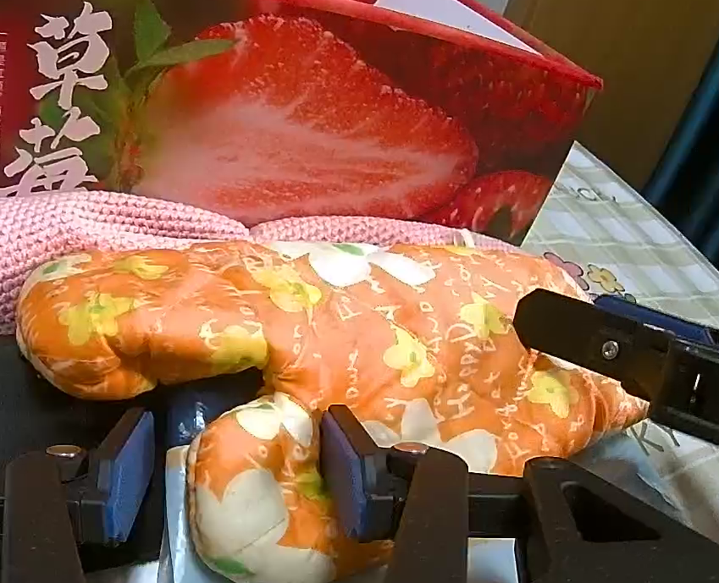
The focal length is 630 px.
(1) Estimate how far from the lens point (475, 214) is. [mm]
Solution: Around 319 mm.
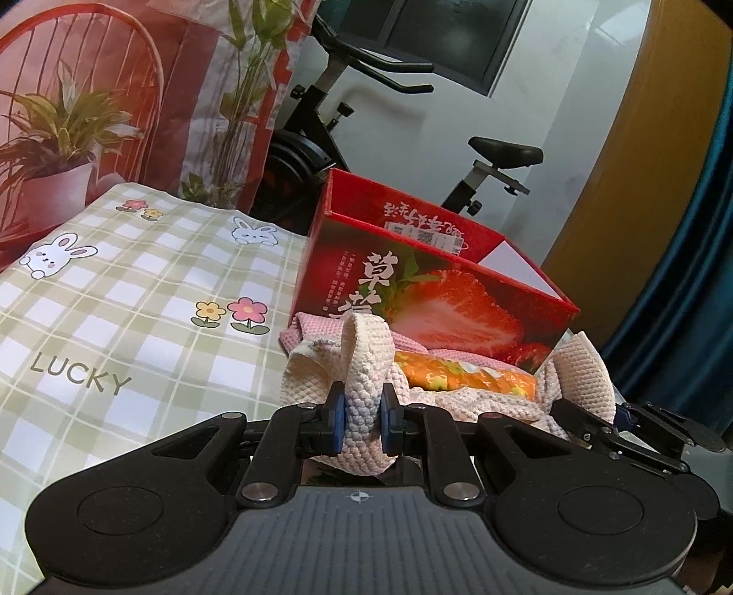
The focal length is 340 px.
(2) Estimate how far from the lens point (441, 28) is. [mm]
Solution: Around 1087 mm.
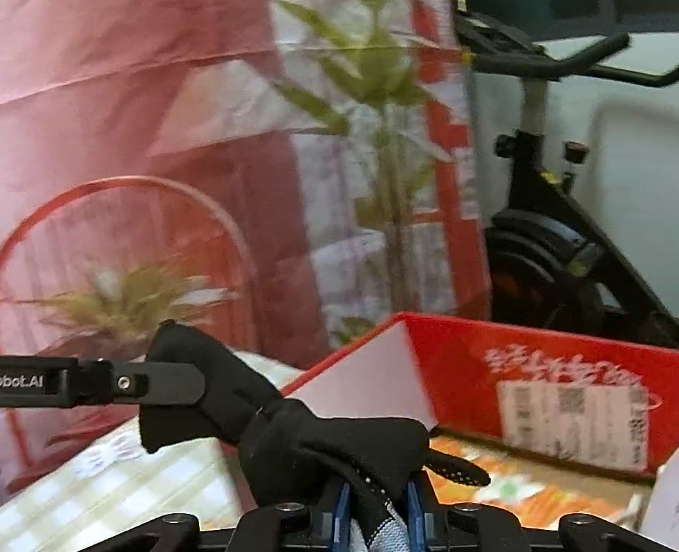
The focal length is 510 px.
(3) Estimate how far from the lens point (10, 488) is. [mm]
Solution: Around 588 mm.
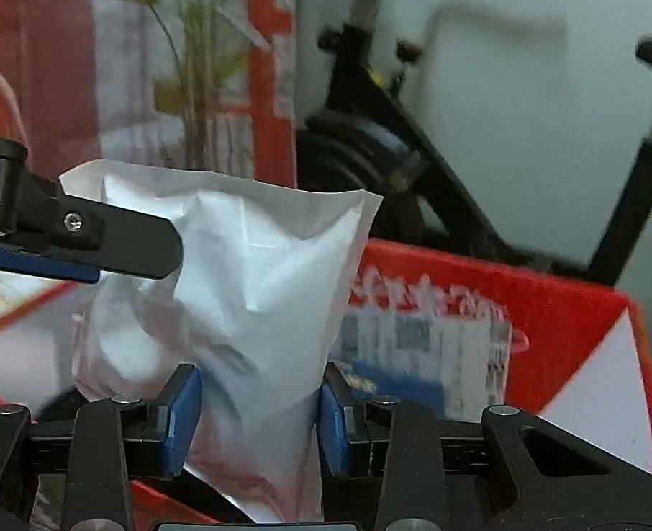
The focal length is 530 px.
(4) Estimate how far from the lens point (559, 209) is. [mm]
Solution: Around 1103 mm.
